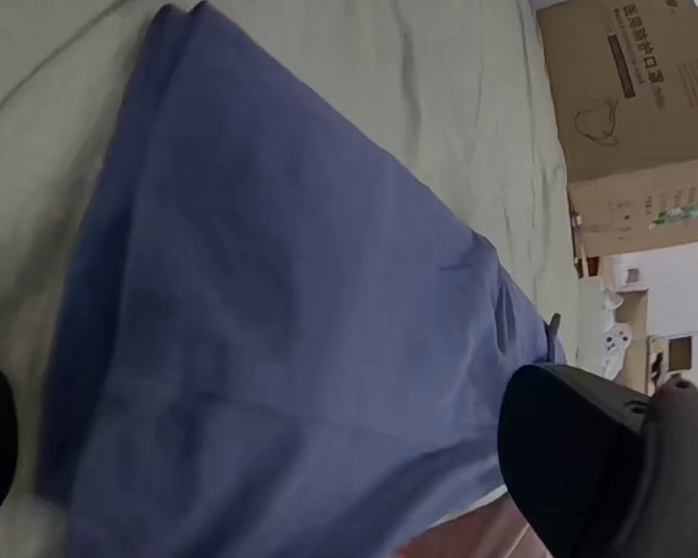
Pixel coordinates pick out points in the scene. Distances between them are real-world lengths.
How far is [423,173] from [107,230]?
0.211 metres

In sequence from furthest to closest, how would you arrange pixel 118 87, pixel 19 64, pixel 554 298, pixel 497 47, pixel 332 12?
pixel 554 298, pixel 497 47, pixel 332 12, pixel 118 87, pixel 19 64

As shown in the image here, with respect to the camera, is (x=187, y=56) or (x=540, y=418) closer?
(x=540, y=418)

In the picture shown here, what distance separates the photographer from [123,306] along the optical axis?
0.107 meters

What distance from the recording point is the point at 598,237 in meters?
1.249

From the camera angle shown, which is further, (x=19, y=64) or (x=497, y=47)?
(x=497, y=47)

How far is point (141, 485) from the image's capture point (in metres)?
0.106

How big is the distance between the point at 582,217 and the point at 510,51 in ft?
2.266

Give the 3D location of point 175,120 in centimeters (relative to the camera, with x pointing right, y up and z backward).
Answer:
(-5.0, 4.5, -11.8)

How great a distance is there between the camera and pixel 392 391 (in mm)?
218

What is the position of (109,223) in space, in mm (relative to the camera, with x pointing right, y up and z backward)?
(-61, 12, -105)

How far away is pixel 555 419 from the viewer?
81mm

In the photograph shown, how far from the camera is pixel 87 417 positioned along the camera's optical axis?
0.323ft

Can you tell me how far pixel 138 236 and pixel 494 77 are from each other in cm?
49.3

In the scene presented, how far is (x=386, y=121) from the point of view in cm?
24.0

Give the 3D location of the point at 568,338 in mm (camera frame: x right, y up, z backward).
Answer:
(434, -136, -850)

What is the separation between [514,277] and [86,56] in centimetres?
44.2

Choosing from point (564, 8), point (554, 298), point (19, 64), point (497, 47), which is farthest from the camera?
point (564, 8)

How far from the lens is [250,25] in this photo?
15.2cm

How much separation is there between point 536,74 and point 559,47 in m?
0.413

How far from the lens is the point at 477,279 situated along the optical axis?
29.2 centimetres

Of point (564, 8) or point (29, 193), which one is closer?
point (29, 193)

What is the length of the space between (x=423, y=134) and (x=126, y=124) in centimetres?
21.3
